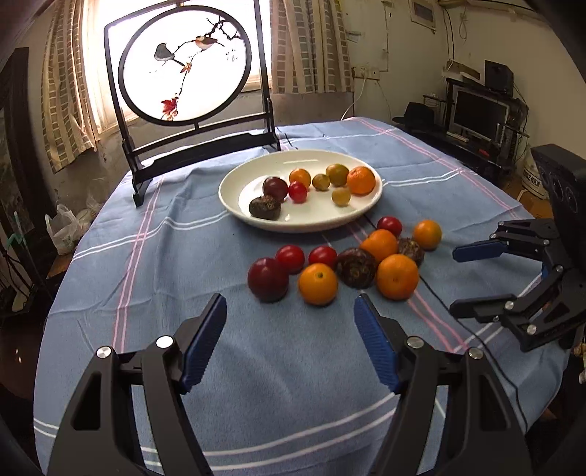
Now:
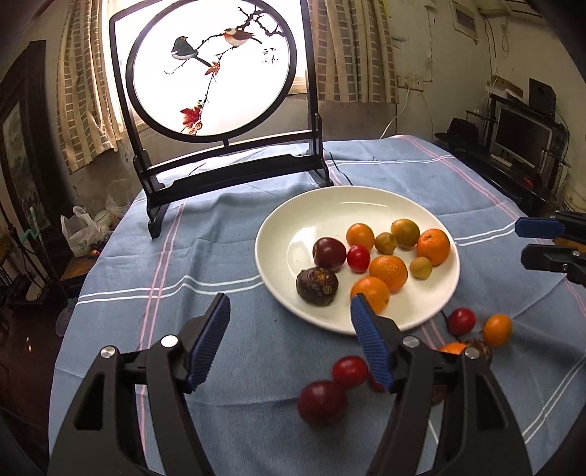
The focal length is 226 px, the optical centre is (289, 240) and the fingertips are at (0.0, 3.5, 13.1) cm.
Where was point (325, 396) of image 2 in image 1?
[268, 267]
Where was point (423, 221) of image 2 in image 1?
[353, 165]
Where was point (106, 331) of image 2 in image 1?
[98, 270]
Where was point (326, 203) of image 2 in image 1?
[276, 163]
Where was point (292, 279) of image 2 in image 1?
[247, 209]
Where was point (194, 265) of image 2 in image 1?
[172, 212]
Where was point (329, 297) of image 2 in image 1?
[272, 212]
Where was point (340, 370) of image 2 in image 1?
[281, 254]
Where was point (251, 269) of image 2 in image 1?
[217, 209]
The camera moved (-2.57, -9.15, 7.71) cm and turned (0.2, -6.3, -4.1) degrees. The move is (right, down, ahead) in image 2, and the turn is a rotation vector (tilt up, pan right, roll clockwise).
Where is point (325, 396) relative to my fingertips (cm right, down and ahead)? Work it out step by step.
In image 1: (268, 267)
Lens distortion: too large to triangulate
Estimated depth ≈ 13.3 cm
Right of the camera ≈ 2.6 cm
Down from the camera ≈ 11.2 cm
From the fingertips = (right, down, depth) − fingertips = (2.6, 11.2, 13.3) − (0.0, 3.5, 13.1) = (2.6, 7.7, 0.2) cm
If I closed now, would that point be between the fingertips? no
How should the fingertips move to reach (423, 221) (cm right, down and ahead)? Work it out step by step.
In image 1: (353, 165)
Lens distortion: too large to triangulate
Estimated depth ≈ 28.9 cm
Right of the camera ≈ 19.7 cm
Down from the camera ≈ -2.9 cm
From the fingertips = (right, down, depth) − fingertips = (19.7, -2.9, 28.9) − (0.0, 3.5, 13.1) = (19.7, -6.4, 15.8) cm
If I closed now, would that point be between the fingertips? no
